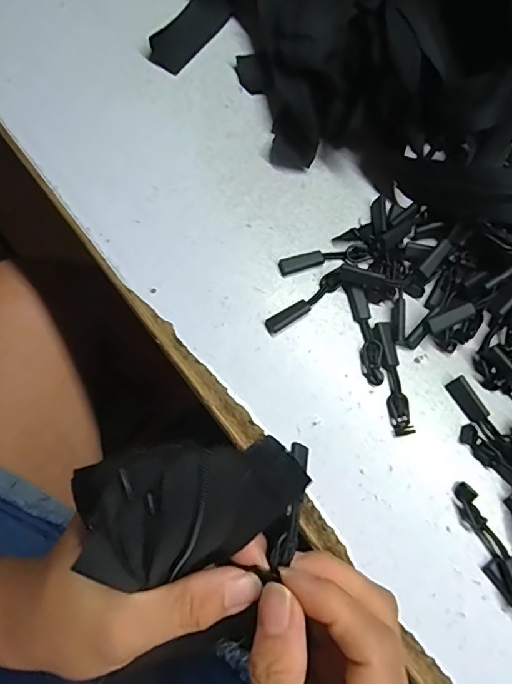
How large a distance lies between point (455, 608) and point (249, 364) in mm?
148

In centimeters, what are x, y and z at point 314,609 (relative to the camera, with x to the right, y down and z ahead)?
(2.1, 9.7, 17.6)

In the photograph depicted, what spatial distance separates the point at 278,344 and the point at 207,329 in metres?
0.04

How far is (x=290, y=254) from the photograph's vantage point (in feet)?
0.88

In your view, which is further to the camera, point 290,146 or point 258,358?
point 290,146

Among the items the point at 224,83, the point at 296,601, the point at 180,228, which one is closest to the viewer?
the point at 296,601

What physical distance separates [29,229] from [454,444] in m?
1.12

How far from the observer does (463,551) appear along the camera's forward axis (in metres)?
0.23

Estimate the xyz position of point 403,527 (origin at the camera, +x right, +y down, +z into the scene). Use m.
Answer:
(0.070, 0.088, 0.231)

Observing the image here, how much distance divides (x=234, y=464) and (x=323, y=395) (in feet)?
0.33

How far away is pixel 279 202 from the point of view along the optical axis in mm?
281

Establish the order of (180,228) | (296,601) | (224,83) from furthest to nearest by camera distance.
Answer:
1. (224,83)
2. (180,228)
3. (296,601)

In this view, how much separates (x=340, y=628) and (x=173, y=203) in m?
0.22

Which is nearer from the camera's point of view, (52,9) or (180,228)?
(180,228)

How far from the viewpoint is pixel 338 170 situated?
287mm

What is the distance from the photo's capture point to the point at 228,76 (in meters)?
0.30

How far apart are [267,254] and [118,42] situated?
0.18 metres

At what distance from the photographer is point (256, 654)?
175 mm

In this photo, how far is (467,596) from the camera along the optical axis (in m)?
0.22

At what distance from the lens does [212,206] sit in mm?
278

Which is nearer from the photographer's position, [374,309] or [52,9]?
[374,309]

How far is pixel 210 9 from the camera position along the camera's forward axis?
313 mm

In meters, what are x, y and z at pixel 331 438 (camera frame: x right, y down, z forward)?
(0.037, 0.048, 0.241)
